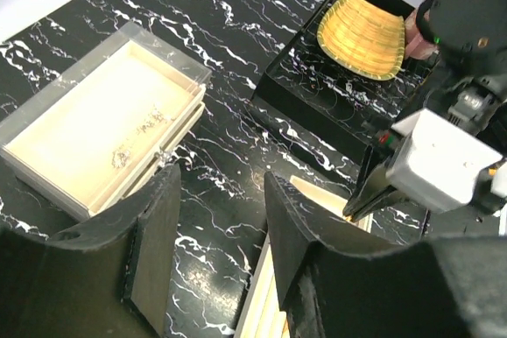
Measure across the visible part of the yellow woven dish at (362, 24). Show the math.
True size ≈ 16.8 cm
Edge pixels: (324, 15), (402, 58)
Apparent size = √((402 − 324)² + (58 − 15)²) = 89 px
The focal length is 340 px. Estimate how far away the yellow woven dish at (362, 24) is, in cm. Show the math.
Distance = focal length × true size / apparent size = 340 × 16.8 / 89 = 64.2 cm
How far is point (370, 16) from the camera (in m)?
0.701
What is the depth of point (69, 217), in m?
0.422
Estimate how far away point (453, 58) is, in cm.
22.4
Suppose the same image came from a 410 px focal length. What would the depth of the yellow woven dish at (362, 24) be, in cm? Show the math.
Distance = focal length × true size / apparent size = 410 × 16.8 / 89 = 77.4 cm
